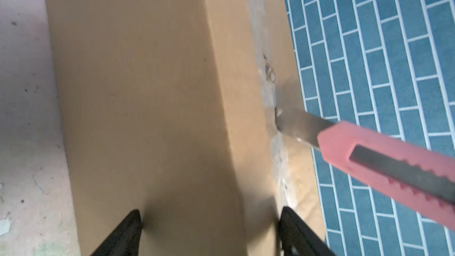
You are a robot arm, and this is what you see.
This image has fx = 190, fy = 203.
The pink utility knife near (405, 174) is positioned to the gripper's right.
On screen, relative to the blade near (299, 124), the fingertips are lower.
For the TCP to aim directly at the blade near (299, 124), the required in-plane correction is 54 mm right and 29 mm up.
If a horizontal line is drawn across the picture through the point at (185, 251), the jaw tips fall above it.
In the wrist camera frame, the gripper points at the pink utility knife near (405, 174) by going up.
